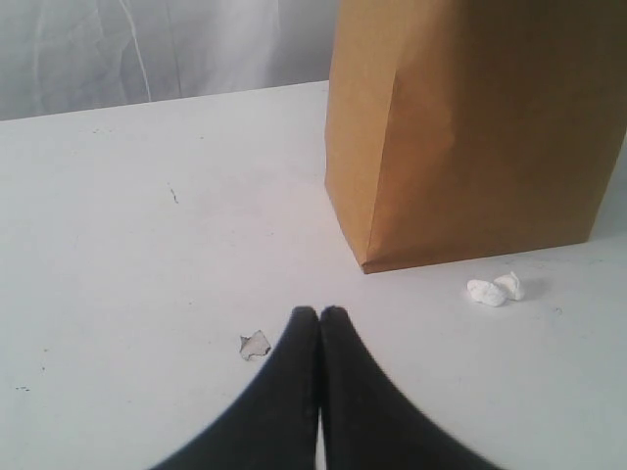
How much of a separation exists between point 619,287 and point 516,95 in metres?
0.190

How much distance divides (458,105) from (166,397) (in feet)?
0.842

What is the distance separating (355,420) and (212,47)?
0.761 m

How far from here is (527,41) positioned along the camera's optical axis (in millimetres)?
294

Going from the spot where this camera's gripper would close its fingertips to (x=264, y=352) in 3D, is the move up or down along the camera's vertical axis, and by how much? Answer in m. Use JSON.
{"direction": "down", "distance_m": 0.062}

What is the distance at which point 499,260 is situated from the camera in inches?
16.20

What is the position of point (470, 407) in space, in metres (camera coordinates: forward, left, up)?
(0.292, -0.095, -0.117)

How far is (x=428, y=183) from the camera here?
0.345 m

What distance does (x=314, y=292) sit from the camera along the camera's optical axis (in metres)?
0.375

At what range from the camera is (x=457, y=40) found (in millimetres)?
280

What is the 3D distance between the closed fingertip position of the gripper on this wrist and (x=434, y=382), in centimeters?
21.5

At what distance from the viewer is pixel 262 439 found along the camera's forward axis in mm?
66

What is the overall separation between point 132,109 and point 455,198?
1.567 ft

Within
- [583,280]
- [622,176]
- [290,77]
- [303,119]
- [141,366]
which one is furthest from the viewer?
[290,77]

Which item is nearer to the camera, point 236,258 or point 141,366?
point 141,366

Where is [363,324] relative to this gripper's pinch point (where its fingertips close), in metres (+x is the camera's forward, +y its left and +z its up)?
(0.228, -0.036, -0.048)

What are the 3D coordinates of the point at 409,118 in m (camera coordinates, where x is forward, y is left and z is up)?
(0.313, -0.064, 0.061)

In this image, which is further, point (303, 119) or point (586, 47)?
point (303, 119)

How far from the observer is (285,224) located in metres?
0.451

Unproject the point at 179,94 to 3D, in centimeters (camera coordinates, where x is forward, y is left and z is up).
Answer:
(77.7, 21.2, 19.1)

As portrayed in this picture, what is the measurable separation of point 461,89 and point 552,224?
6.89 inches

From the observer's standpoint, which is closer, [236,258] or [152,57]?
[236,258]

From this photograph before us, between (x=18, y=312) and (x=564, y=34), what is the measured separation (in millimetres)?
415

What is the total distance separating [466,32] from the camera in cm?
27.8

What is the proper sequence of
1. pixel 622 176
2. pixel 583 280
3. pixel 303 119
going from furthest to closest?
1. pixel 303 119
2. pixel 622 176
3. pixel 583 280

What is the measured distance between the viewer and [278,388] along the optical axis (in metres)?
0.080

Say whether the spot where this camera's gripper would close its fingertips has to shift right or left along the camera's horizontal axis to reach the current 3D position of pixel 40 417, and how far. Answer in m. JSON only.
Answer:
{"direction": "left", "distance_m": 0.160}
